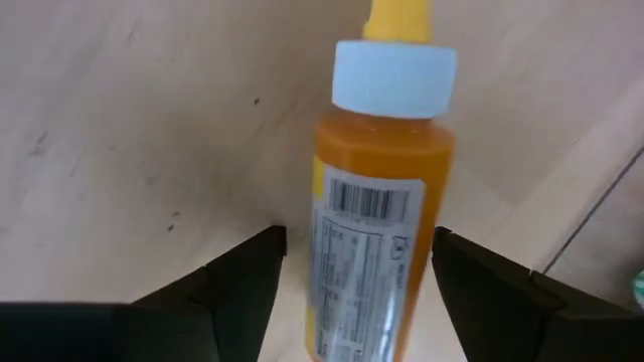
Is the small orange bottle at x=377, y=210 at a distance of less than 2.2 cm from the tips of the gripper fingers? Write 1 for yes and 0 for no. 0
